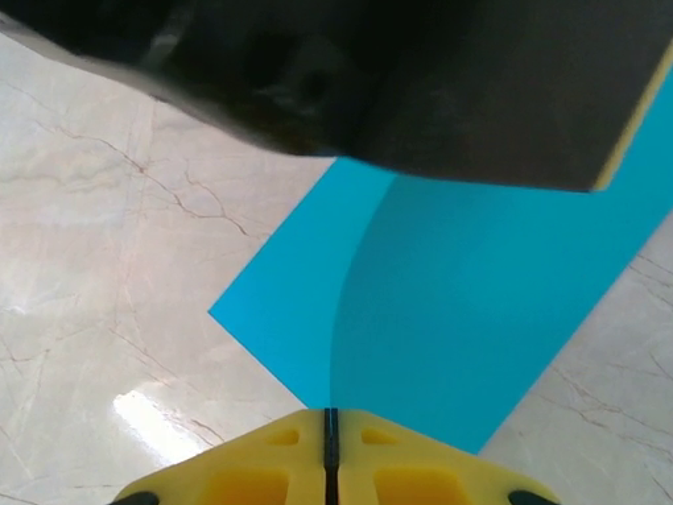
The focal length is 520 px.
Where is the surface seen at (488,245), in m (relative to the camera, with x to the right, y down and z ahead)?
(0.048, -0.002, 0.165)

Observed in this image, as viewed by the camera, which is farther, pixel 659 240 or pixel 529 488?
pixel 659 240

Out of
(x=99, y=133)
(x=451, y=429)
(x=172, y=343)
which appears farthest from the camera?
(x=99, y=133)

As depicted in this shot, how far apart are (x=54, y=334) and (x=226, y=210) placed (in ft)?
0.261

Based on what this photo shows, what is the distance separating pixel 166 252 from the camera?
0.189m

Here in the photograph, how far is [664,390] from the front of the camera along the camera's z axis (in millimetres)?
150

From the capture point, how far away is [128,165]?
0.656 ft

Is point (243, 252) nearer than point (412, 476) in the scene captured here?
No

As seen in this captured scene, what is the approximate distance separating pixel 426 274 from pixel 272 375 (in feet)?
0.198

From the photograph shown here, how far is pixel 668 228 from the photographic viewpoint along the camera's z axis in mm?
159

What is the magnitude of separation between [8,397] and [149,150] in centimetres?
10.6

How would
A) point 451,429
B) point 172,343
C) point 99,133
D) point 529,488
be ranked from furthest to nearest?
point 99,133 > point 172,343 > point 451,429 > point 529,488

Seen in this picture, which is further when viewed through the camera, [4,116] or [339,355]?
[4,116]

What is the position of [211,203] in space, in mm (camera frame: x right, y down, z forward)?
(-46, -18, 190)

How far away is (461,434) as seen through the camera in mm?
155

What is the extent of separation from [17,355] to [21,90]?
114 millimetres

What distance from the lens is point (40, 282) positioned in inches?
7.73

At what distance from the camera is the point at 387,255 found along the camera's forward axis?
17.1cm

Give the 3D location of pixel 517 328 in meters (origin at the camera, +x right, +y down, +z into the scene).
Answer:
(0.055, 0.023, 0.158)

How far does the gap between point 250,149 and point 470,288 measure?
0.093 m

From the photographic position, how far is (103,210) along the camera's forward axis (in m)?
0.198

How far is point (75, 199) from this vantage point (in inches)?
7.93

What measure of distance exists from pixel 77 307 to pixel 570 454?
0.173 metres
